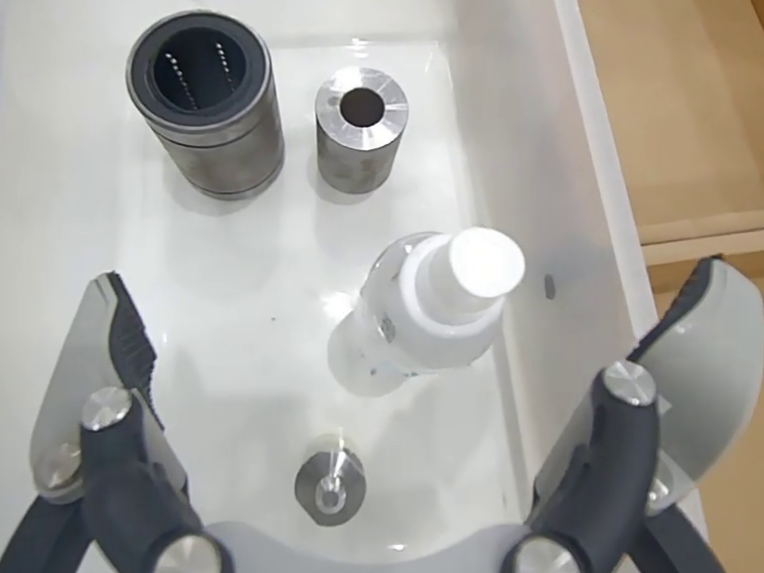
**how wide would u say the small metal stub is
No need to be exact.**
24 mm.

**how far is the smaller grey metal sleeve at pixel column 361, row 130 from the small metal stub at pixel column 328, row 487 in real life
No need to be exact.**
132 mm.

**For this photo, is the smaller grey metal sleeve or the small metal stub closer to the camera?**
The small metal stub.

